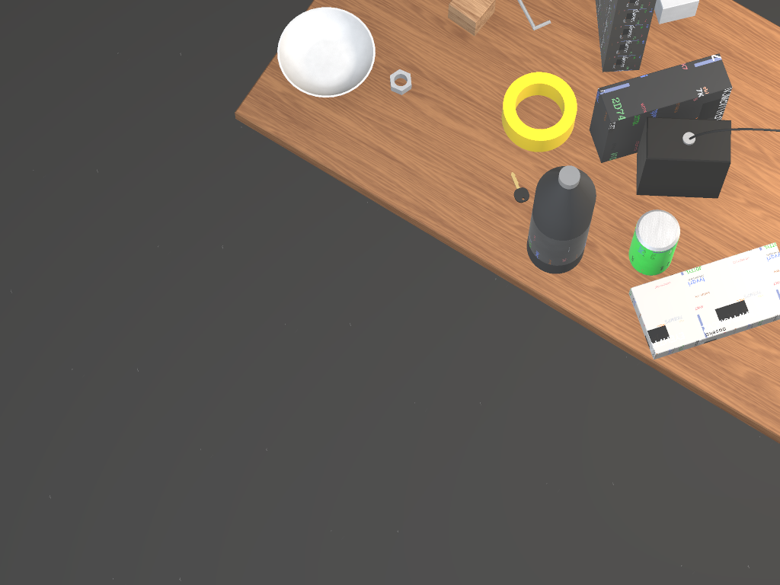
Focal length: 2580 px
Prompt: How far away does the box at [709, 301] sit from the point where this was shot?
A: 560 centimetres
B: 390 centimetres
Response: B: 390 centimetres

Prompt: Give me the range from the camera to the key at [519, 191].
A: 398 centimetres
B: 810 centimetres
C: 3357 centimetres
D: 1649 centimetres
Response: A: 398 centimetres

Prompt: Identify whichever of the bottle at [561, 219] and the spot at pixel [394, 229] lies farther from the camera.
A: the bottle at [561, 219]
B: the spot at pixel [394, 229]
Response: B: the spot at pixel [394, 229]

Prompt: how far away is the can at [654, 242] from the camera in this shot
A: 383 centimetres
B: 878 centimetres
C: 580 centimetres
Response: A: 383 centimetres

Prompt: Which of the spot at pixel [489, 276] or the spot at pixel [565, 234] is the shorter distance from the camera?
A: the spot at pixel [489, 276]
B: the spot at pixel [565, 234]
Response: B: the spot at pixel [565, 234]

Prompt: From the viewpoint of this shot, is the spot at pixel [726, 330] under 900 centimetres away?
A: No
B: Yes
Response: B: Yes

